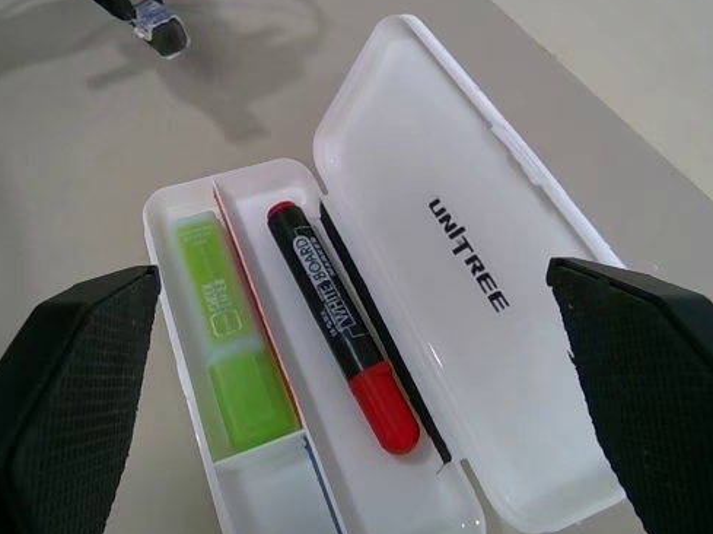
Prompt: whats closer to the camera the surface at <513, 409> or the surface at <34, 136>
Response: surface at <513, 409>

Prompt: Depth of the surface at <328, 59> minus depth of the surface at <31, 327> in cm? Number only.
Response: 30.5

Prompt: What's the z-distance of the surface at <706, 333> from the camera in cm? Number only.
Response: 7.2

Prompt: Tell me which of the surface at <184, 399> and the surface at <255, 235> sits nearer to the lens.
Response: surface at <184, 399>

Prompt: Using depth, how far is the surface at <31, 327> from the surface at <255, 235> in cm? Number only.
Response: 20.8

